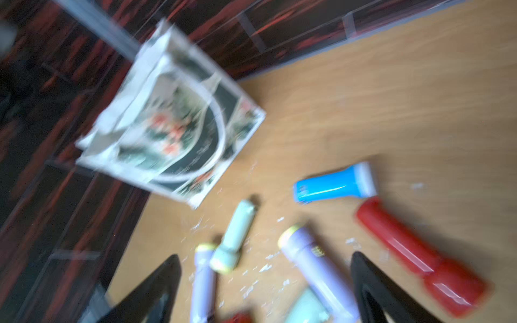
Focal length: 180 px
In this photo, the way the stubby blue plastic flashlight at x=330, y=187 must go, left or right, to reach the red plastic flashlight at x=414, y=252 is right.
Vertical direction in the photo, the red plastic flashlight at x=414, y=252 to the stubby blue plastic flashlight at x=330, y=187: up.
